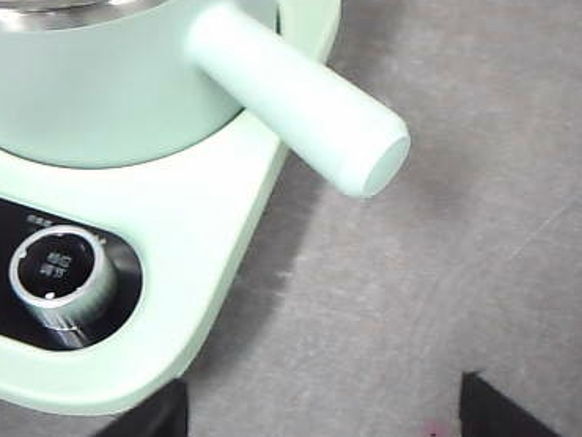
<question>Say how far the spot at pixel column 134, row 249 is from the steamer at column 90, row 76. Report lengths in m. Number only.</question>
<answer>0.069</answer>
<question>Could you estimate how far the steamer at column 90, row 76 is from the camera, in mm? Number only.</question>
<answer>252</answer>
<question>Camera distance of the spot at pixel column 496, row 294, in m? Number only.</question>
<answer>0.332</answer>
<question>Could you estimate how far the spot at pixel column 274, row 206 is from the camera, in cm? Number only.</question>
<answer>35.8</answer>
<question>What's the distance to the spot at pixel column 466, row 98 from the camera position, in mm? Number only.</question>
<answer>393</answer>
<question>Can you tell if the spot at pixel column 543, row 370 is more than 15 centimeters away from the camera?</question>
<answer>Yes.</answer>
